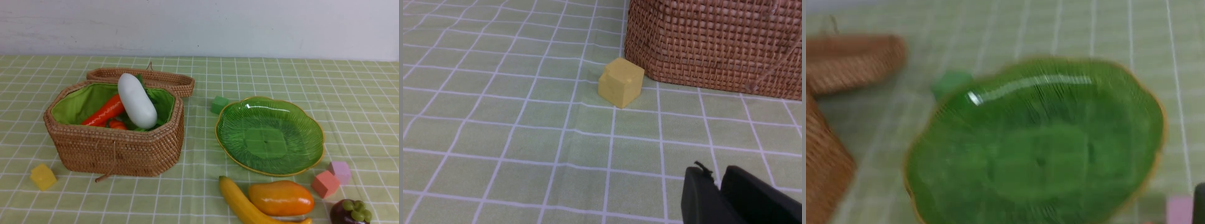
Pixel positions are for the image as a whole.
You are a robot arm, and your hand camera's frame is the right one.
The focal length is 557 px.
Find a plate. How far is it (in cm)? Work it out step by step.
Position in the image: (1035, 153)
Endpoints: (907, 152), (1161, 152)
Size in pixels = 1161 - 907 = 254 px
Physical size ≈ 24.7 cm
Distance = focal length × physical size / size in pixels = 557 × 24.7 / 254 = 54.2 cm
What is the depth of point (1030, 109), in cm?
61.8
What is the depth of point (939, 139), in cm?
58.0
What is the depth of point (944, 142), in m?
0.582
